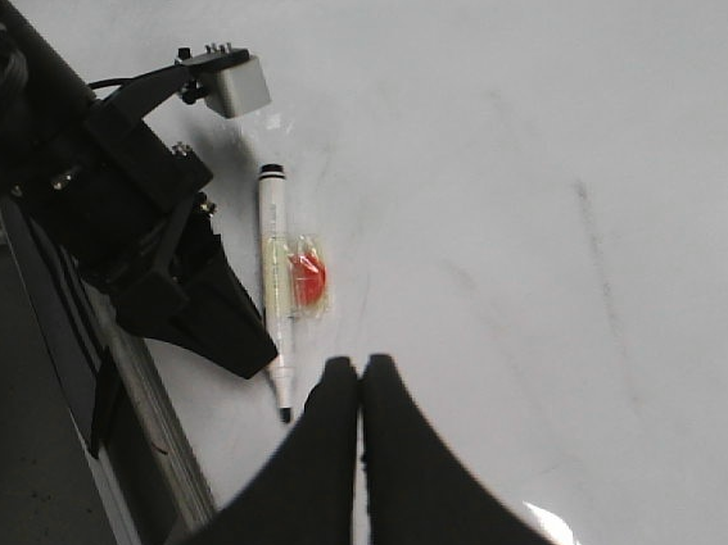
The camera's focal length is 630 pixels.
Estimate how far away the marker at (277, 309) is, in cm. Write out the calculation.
Actual size ≈ 14.5 cm
Edge pixels: (269, 164), (284, 420)
Apparent size = sqrt((284 - 269)^2 + (420 - 164)^2) = 256 px
Distance from the camera = focal length * actual size / apparent size = 630 * 14.5 / 256 = 35.7 cm
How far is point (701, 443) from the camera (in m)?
0.267
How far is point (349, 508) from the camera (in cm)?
6.9
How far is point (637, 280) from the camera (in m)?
0.292
